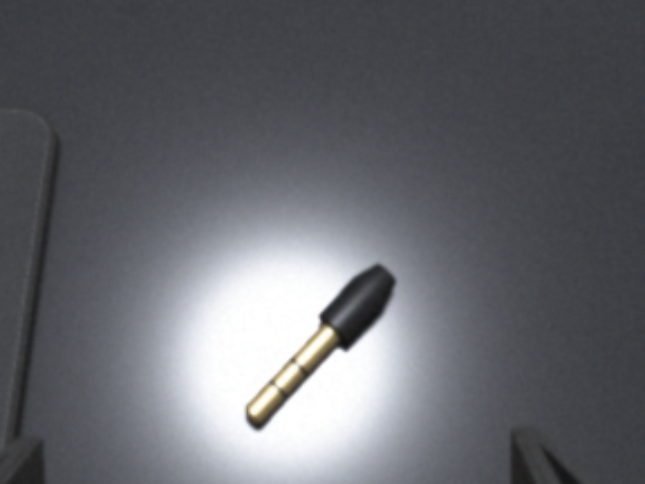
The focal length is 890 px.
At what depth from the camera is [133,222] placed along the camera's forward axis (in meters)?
0.248

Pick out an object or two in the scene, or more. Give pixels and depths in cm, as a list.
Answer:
- plug (330, 332): 23.1 cm

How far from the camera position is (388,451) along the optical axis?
23.1 centimetres

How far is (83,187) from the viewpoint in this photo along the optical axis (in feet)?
0.821

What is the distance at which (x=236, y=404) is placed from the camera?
0.766 feet

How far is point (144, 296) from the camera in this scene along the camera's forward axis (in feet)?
0.791
